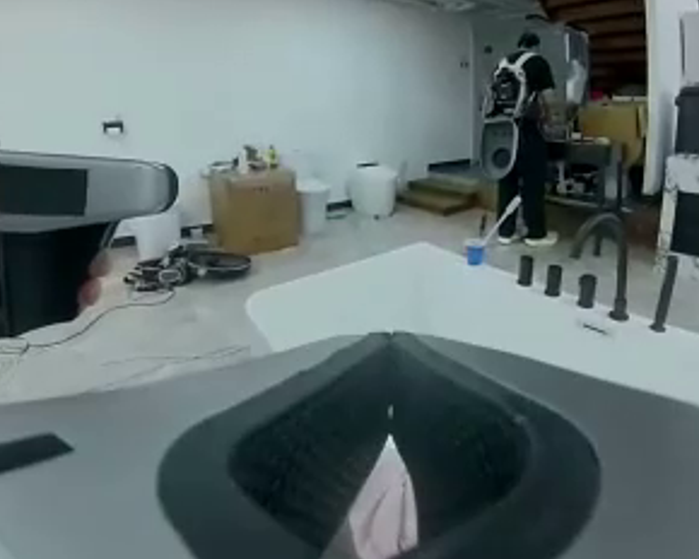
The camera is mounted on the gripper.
What distance is point (410, 319) from the camera at (m)? Number only.
Answer: 1.33
How far is point (251, 68) to point (630, 193) (m)? Number only.
Answer: 3.72
What distance separates point (302, 273) from the camera (m)? Number only.
Answer: 2.58
Relative to point (466, 312), how far back does point (497, 119) sit (m)? Number only.
Answer: 1.14
Say which is more distant from the camera: point (174, 345) or point (630, 193).
Answer: point (630, 193)
Please give distance of point (302, 273) from point (410, 319). In m, please. Number only.
Answer: 1.37
Estimate how far from the lens point (251, 68) is. In m, please. Number only.
Answer: 2.99
Determine the distance from point (466, 312) to point (497, 119). In m, please. Number only.
Answer: 1.83
